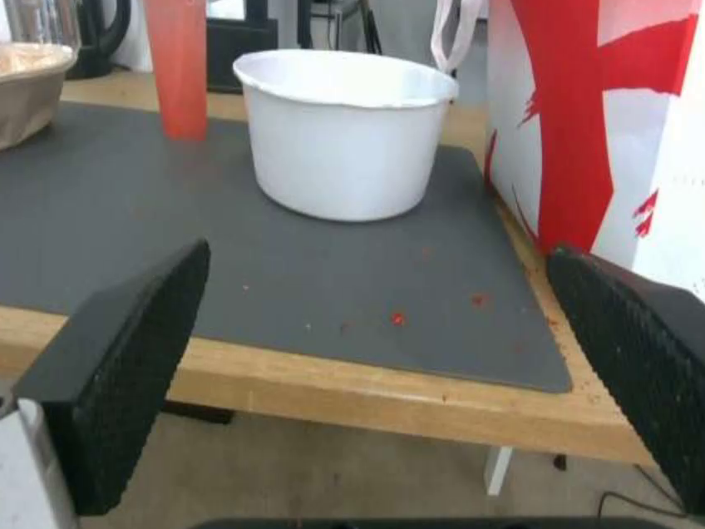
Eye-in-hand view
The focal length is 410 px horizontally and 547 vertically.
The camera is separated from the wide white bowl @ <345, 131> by 33.1 cm.
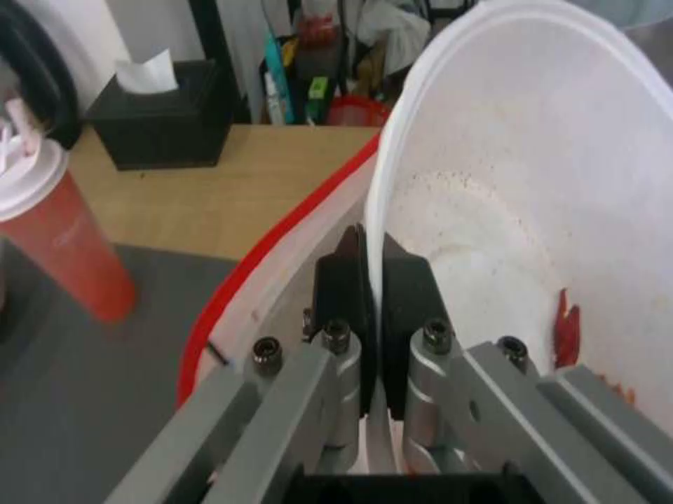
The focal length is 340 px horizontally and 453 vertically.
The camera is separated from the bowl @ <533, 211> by 20.0 cm.
